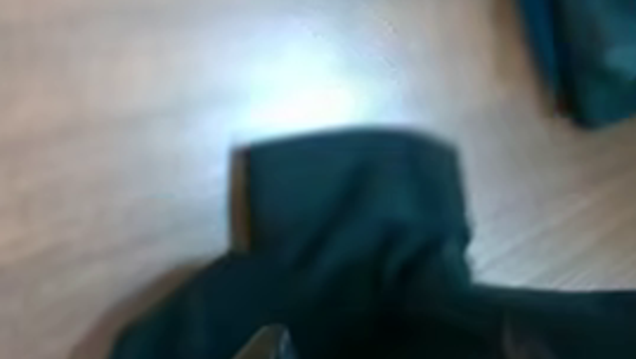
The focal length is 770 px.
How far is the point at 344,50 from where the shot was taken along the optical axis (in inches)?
21.46

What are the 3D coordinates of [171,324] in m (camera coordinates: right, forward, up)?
(-0.077, 0.437, -0.077)

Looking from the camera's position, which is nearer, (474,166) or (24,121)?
(24,121)

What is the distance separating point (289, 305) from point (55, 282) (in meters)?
0.130

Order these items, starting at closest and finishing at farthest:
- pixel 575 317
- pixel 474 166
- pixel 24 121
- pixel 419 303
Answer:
1. pixel 575 317
2. pixel 24 121
3. pixel 419 303
4. pixel 474 166

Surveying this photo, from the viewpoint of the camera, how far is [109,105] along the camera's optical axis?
0.439 meters

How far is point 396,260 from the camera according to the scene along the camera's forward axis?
514 millimetres

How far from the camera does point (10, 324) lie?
0.402 meters

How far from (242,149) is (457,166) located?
7.33 inches

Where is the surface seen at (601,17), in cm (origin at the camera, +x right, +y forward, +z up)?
(24.2, 62.3, 13.7)

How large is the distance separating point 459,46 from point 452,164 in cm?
10.6

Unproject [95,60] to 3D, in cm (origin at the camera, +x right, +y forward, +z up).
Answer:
(-12.2, 43.6, 6.7)

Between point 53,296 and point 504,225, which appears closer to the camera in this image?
point 53,296

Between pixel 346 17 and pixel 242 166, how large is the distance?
0.466 ft

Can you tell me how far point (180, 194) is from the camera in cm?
46.2

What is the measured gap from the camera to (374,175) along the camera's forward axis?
1.732 ft

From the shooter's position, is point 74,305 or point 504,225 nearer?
point 74,305

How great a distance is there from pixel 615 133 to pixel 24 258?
0.572 m

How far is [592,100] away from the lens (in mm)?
671

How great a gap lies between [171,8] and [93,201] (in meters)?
0.124

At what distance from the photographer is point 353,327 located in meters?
0.484

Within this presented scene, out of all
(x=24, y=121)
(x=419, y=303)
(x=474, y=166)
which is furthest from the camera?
(x=474, y=166)

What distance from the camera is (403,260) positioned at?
1.695 feet
